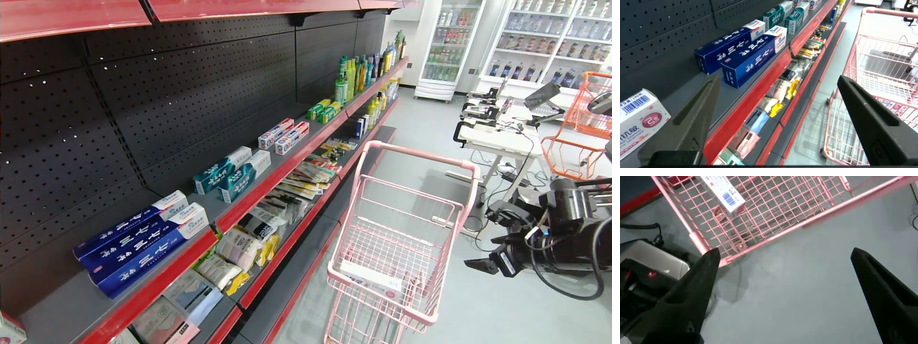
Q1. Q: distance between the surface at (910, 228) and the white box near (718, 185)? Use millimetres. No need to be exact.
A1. Around 1251 mm.

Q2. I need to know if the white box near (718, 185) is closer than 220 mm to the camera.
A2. no

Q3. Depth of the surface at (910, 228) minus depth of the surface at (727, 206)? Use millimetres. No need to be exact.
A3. The surface at (910, 228) is farther by 728 mm.

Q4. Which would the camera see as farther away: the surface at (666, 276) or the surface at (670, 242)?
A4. That would be the surface at (670, 242).

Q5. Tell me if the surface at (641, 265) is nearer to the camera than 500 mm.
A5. no

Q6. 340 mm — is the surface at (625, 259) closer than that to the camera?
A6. no

